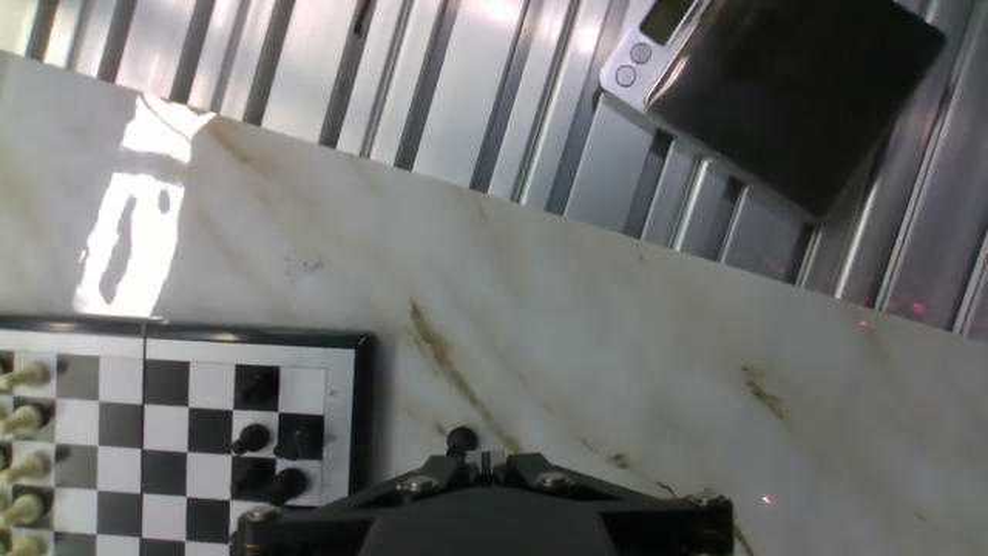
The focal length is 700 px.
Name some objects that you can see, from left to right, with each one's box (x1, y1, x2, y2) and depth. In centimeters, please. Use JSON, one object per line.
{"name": "black and white chessboard", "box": [0, 318, 374, 556], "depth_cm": 34.6}
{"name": "white chess piece", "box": [0, 361, 49, 391], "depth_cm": 34.5}
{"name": "white chess piece", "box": [0, 453, 49, 485], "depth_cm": 34.7}
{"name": "white chess piece", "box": [0, 405, 43, 434], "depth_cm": 34.3}
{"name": "white chess piece", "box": [0, 494, 43, 525], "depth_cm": 34.5}
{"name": "black chess piece", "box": [230, 462, 275, 497], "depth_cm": 34.1}
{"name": "black chess piece", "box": [232, 423, 270, 456], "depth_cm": 33.6}
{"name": "black chess piece", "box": [238, 372, 278, 403], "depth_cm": 34.1}
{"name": "black chess piece", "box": [270, 468, 309, 507], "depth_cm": 33.5}
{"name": "black chess piece", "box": [275, 426, 323, 460], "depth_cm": 33.9}
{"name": "black chess piece", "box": [446, 426, 479, 457], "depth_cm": 34.4}
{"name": "digital pocket scale", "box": [601, 0, 945, 216], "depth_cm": 32.4}

